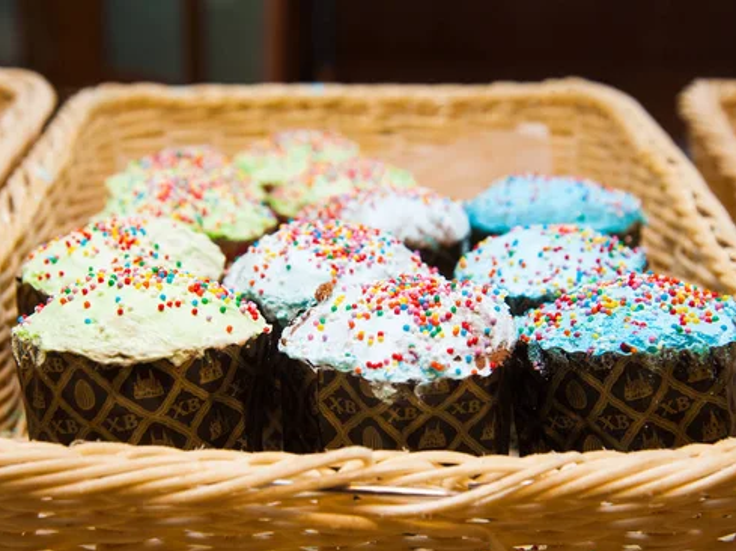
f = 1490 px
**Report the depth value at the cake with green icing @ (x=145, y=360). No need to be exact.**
Approximately 55 centimeters.

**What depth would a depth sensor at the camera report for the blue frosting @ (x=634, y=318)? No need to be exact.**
It's about 57 centimeters away.

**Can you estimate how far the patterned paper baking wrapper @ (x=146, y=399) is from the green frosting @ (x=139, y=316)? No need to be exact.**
Best guess: 3 centimeters.

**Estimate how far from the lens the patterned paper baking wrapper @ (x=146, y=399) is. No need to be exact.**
It's 55 centimeters away.

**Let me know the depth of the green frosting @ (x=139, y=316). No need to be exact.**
Somewhere near 57 centimeters.

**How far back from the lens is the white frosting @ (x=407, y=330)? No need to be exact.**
I'd say 56 centimeters.

